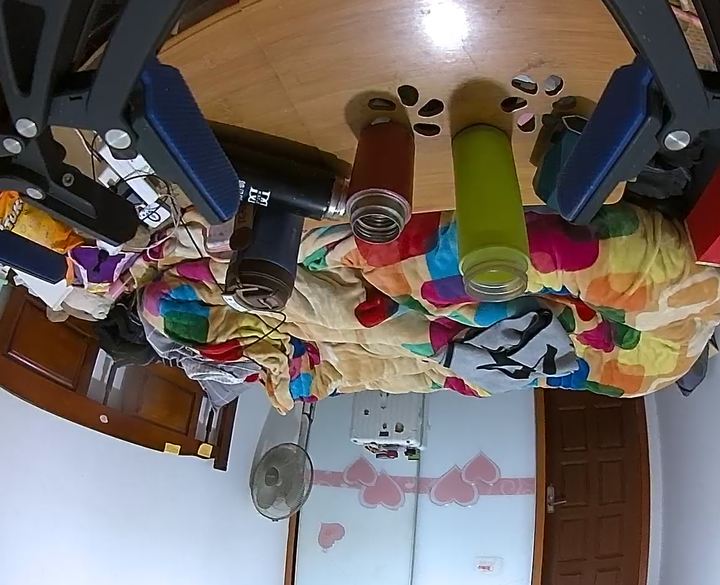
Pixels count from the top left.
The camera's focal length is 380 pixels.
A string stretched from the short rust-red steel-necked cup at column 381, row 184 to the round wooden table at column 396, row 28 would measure 147mm.
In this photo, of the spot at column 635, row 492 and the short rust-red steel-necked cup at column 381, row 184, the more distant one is the spot at column 635, row 492.
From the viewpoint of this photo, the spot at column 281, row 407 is 1167mm away.
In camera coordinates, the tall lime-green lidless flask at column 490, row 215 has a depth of 301mm.
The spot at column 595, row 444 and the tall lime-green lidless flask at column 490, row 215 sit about 2730mm from each other.
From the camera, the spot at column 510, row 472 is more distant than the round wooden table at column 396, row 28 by 1624mm.
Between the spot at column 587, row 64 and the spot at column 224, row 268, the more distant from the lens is the spot at column 224, row 268.
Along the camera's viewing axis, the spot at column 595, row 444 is 2214mm out.
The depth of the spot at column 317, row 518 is 2117mm.
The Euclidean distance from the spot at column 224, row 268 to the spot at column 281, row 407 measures 519mm.
